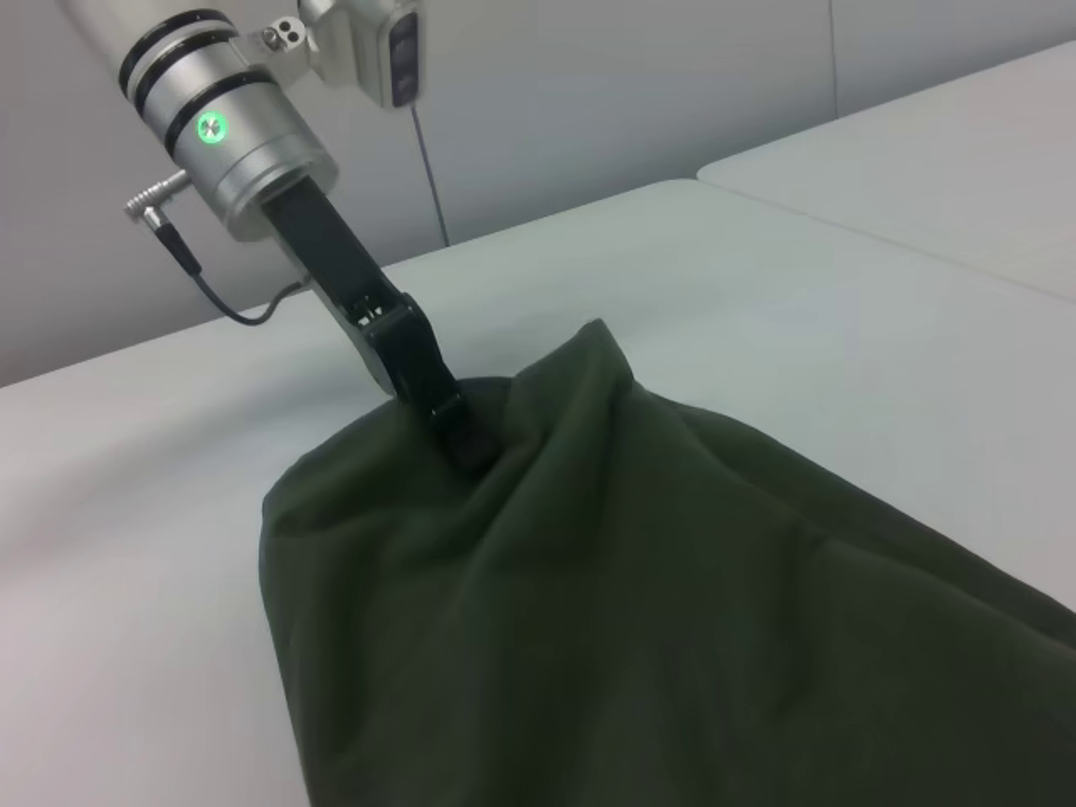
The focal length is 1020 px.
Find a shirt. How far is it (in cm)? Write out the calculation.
Pixel: (673, 587)
Endpoints: (259, 564), (989, 564)
Size in the image = 989 - 259 = 730 px
Physical size ≈ 30.1 cm
Depth = focal length × physical size / size in the image = 1020 × 30.1 / 730 = 42.1 cm
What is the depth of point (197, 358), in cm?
73.5
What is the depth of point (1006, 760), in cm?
29.1
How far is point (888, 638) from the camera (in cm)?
34.3
